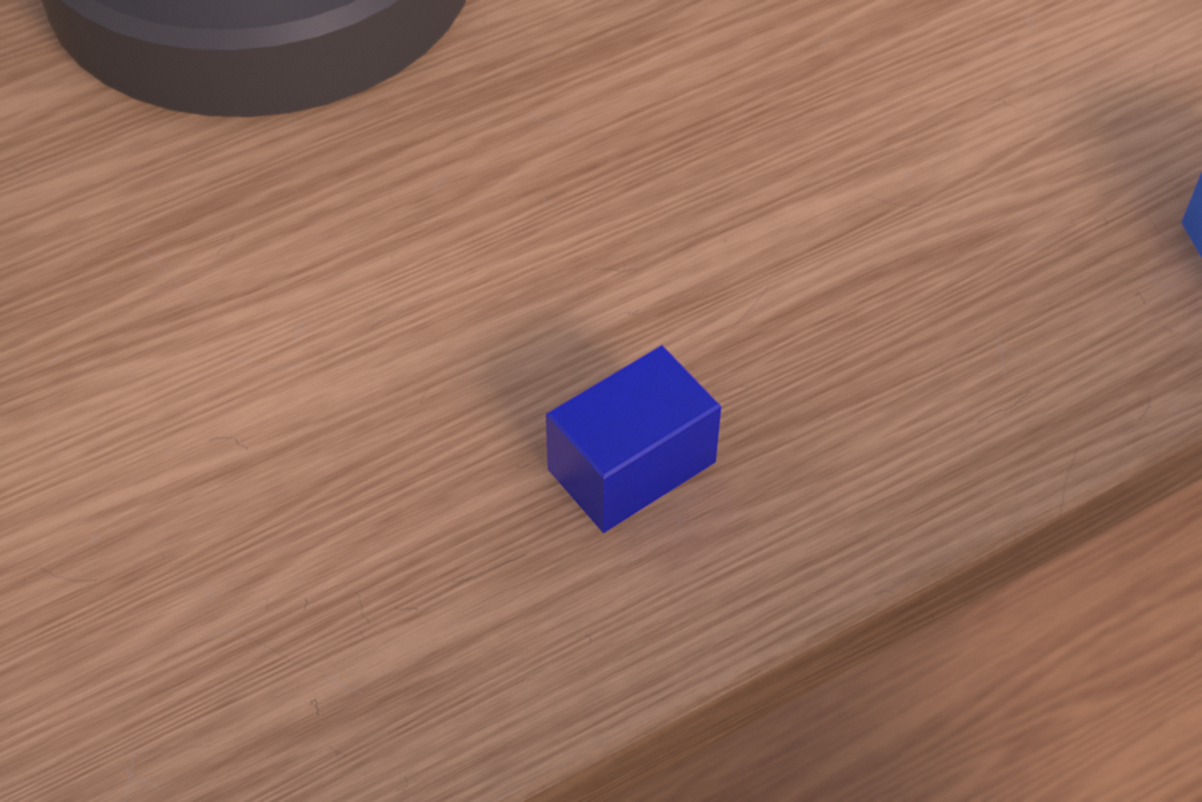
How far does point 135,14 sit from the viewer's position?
513 millimetres

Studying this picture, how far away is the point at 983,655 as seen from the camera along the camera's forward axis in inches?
46.99

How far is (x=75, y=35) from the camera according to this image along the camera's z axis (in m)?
0.531

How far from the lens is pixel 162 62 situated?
1.698 ft

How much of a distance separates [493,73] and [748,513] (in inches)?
6.87

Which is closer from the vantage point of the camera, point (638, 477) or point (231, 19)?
point (638, 477)

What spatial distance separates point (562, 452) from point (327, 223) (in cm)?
11.5

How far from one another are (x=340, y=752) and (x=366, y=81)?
215 millimetres

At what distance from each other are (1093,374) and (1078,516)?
4.2cm

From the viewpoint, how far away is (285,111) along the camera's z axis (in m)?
0.532

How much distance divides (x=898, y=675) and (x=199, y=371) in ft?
2.591

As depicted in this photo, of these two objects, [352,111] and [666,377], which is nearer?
[666,377]

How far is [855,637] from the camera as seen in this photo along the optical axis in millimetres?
446

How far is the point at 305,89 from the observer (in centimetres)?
52.8

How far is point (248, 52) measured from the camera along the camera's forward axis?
51.2 centimetres

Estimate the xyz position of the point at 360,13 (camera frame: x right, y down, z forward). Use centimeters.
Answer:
(-7.0, -11.2, 51.8)

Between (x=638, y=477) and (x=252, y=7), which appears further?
(x=252, y=7)

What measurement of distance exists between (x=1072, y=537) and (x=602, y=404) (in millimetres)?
134

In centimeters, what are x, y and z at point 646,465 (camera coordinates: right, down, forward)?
(1.1, 1.6, 44.0)

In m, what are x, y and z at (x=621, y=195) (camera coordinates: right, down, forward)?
(0.006, -0.060, 0.520)

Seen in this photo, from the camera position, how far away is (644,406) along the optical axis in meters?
0.443
